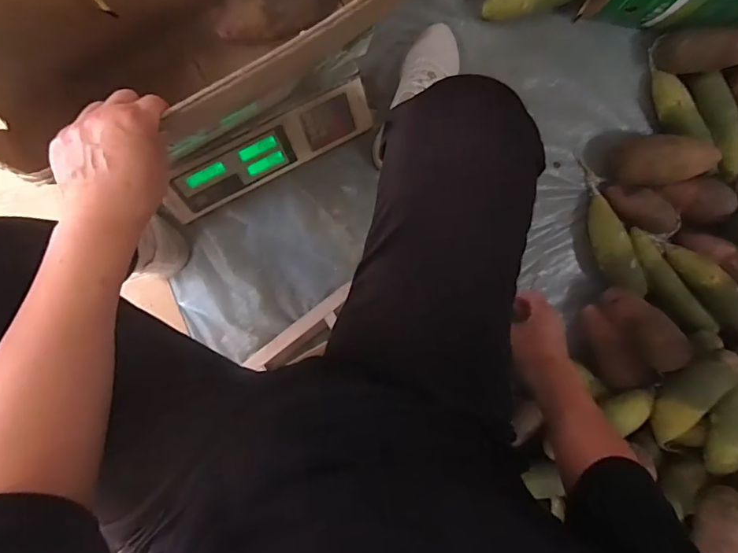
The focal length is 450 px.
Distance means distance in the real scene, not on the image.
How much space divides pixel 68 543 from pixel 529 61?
0.871 m

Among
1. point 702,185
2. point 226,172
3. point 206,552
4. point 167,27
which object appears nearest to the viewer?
point 206,552

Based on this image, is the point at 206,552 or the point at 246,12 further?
the point at 246,12

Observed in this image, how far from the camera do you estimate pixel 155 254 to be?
61.8cm

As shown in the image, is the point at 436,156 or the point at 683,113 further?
the point at 683,113

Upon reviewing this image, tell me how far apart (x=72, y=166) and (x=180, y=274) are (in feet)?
1.390

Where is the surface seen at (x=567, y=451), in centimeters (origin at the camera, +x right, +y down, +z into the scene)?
(20.0, 17.4, 48.2)

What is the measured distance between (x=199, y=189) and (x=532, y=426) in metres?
0.613

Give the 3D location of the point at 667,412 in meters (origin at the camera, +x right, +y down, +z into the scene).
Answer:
(0.485, 0.216, 0.774)

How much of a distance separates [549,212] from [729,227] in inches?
12.01

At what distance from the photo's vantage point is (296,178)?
2.316 ft

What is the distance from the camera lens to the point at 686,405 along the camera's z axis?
749 millimetres

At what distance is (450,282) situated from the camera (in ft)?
1.265

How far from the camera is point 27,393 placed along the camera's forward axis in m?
0.270

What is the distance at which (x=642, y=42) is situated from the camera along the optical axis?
75.5 centimetres

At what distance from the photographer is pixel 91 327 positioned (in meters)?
0.295

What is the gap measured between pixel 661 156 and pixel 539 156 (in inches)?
20.42

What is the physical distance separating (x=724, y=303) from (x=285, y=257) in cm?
71.9

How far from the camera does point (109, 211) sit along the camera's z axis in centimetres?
29.8

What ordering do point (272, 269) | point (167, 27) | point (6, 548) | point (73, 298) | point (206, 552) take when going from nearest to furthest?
point (6, 548), point (73, 298), point (206, 552), point (167, 27), point (272, 269)

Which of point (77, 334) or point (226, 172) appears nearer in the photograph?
point (77, 334)

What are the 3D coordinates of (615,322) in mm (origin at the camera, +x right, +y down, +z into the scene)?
(417, 74, 789)

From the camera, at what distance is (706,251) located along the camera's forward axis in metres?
0.810
